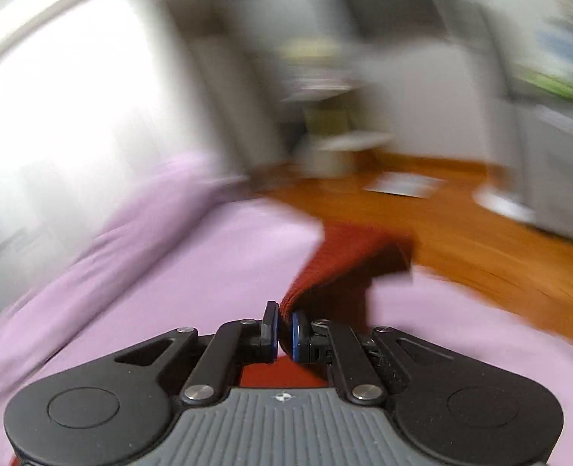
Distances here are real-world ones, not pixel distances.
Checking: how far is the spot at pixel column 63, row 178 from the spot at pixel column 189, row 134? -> 1.07 m or so.
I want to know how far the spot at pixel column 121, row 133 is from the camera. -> It's 1.77 m away.
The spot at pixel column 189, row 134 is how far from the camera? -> 1.97 m, roughly.
